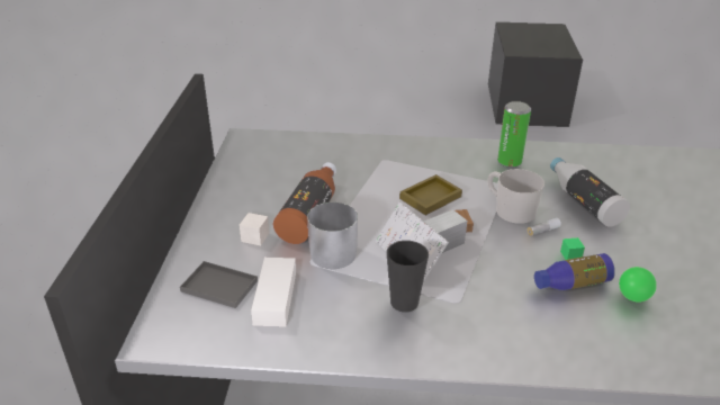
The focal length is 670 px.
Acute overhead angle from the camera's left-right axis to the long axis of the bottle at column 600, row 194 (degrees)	68
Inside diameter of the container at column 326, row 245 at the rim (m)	0.084
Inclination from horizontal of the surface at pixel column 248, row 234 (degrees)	90
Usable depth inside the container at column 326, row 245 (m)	0.076
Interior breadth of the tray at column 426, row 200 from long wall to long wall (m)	0.060
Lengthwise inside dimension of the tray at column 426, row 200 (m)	0.087
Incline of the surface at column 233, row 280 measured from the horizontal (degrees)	2
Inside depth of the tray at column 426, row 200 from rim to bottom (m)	0.011
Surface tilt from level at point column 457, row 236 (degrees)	90
